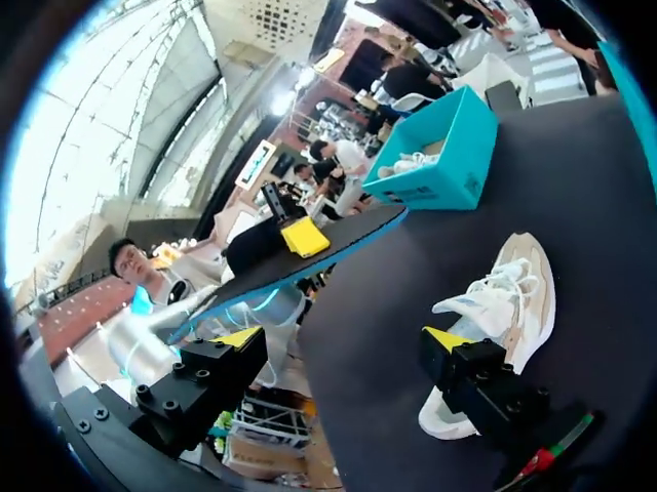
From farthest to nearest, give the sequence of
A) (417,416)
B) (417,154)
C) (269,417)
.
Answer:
(269,417) > (417,154) > (417,416)

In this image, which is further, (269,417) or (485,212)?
(269,417)

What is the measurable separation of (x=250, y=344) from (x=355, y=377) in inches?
17.98

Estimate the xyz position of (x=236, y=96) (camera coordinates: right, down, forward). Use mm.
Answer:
(-3087, -4505, 4483)

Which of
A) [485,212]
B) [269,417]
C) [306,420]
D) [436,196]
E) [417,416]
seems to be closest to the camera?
[417,416]

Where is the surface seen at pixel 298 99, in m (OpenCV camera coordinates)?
(-1.387, -4.696, 5.349)

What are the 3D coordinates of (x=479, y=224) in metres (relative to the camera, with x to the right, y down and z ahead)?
(0.271, -0.054, 0.365)

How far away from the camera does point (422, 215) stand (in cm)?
56.0

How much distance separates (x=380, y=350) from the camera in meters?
0.445

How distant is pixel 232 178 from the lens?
20.017 ft

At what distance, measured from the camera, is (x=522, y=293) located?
0.170 meters

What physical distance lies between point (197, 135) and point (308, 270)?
6792 millimetres

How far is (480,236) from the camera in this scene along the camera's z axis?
1.158ft

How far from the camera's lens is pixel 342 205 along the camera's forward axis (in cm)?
241.6

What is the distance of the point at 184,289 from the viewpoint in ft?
2.449

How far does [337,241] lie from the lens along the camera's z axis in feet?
0.505

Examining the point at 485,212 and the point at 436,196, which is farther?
the point at 436,196

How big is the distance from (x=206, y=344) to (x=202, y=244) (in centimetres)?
761.9

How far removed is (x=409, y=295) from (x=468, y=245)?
172 mm

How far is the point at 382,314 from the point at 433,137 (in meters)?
0.610

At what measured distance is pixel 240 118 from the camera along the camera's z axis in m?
4.992

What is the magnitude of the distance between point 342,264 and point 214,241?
698.0 centimetres
